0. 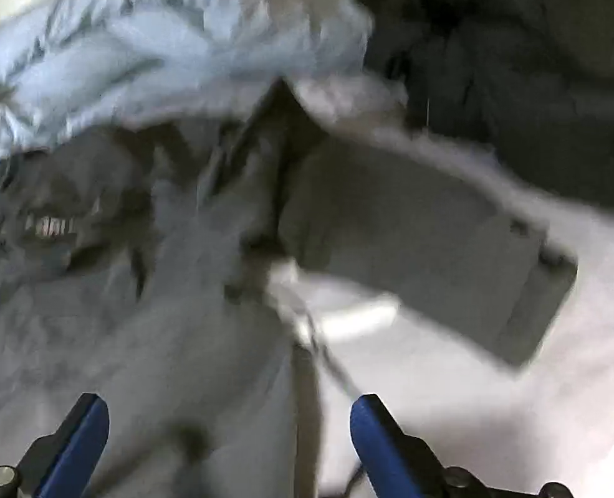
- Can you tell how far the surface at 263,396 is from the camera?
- 173 mm.
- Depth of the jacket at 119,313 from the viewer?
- Depth: 230 mm.
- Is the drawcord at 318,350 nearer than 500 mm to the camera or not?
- Yes
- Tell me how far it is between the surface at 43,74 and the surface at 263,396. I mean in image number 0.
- Around 622 mm.
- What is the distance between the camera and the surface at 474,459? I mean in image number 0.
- Looks like 149 mm.
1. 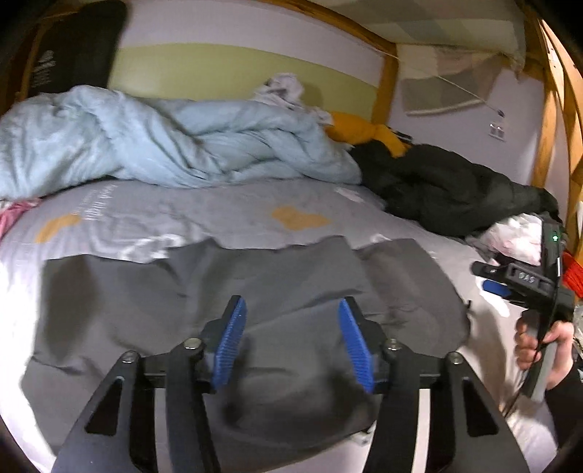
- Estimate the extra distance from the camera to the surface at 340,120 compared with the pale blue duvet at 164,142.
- The surface at 340,120 is farther by 463 mm.
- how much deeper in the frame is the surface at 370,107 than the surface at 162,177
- 616 mm, approximately.
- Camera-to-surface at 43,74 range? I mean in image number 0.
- The camera is 476 mm from the surface at 43,74.
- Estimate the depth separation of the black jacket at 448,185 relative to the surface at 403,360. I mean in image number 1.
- The black jacket at 448,185 sits 423 mm further back.
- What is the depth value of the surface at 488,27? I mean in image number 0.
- I'd estimate 235 mm.
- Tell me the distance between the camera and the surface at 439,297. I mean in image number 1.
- Around 264 mm.
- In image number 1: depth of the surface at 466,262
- 462 mm from the camera.
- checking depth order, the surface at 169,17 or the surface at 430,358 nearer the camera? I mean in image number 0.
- The surface at 430,358 is closer.
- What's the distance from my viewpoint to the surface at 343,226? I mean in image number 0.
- The surface at 343,226 sits about 278 mm away.
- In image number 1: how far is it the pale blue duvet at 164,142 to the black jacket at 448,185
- 768 mm or so.
